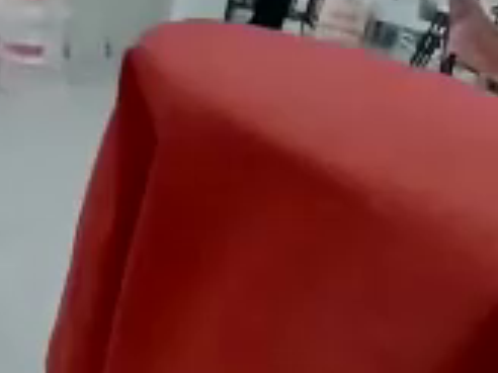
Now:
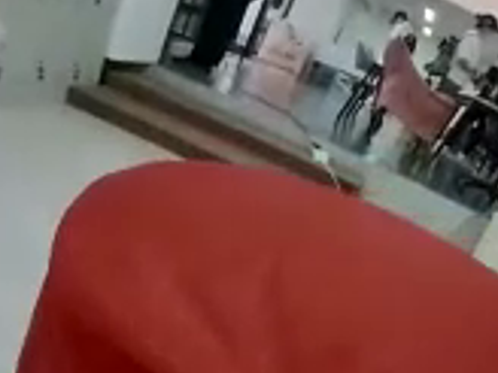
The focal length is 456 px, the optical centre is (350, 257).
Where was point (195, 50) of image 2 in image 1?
[256, 17]
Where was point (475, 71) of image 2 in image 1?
out of view
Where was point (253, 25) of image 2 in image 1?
out of view
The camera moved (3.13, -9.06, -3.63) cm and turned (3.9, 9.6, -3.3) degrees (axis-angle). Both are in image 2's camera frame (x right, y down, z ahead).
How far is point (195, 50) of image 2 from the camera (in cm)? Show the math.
Match in image 1: (256, 17)
Lens distortion: too large to triangulate
Estimated depth ≈ 348.5 cm
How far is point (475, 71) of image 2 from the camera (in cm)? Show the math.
Match in image 1: out of view, so can't triangulate
Estimated depth ≈ 442.9 cm
